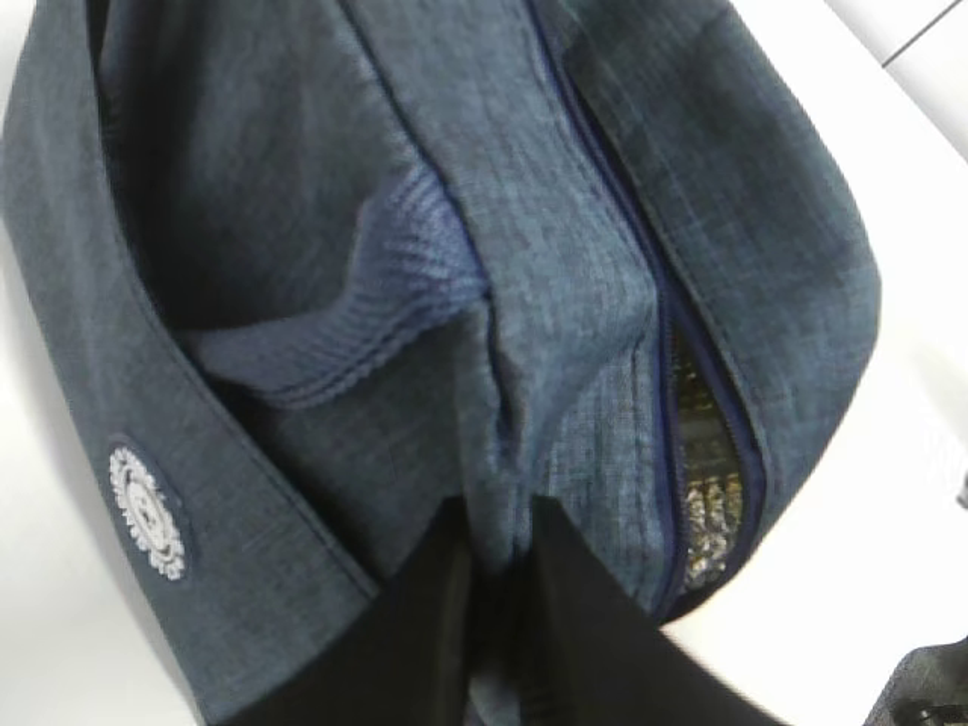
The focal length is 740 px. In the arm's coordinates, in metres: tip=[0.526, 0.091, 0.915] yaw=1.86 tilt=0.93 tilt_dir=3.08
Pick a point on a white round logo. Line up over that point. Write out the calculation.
White round logo: at (139, 498)
Going straight down, the gripper lands at: (299, 645)
Offset right in the image ≈ -0.054 m
Offset up in the image ≈ 0.021 m
Image right, in the arm's axes = (cos(yaw), sin(yaw)) = (cos(1.86), sin(1.86)) = (-0.285, 0.958)
Image up, in the arm's axes = (-sin(yaw), cos(yaw)) = (-0.958, -0.285)
Move = offset right × image right + offset up × image up = -0.054 × (-0.285, 0.958) + 0.021 × (-0.958, -0.285) = (-0.005, -0.058) m
Goal = tip + move = (0.526, 0.091) + (-0.005, -0.058) = (0.521, 0.033) m
Length of the move = √((-0.005)² + (-0.058)²) = 0.058 m
Lined up before the move (within 0.02 m)? 0.058 ≥ 0.02, so no
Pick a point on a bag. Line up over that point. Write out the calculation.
Bag: at (374, 260)
Going straight down, the gripper lands at: (299, 645)
Offset right in the image ≈ -0.032 m, after correcting for the viewing angle (in raw pixels, the point is right of the landing spot)
Offset up in the image ≈ 0.029 m
Image right, in the arm's axes = (cos(yaw), sin(yaw)) = (cos(1.86), sin(1.86)) = (-0.285, 0.958)
Image up, in the arm's axes = (-sin(yaw), cos(yaw)) = (-0.958, -0.285)
Move = offset right × image right + offset up × image up = -0.032 × (-0.285, 0.958) + 0.029 × (-0.958, -0.285) = (-0.019, -0.039) m
Goal = tip + move = (0.526, 0.091) + (-0.019, -0.039) = (0.507, 0.052) m
Length of the move = √((-0.019)² + (-0.039)²) = 0.043 m
Lined up before the move (within 0.02 m)? 0.043 ≥ 0.02, so no
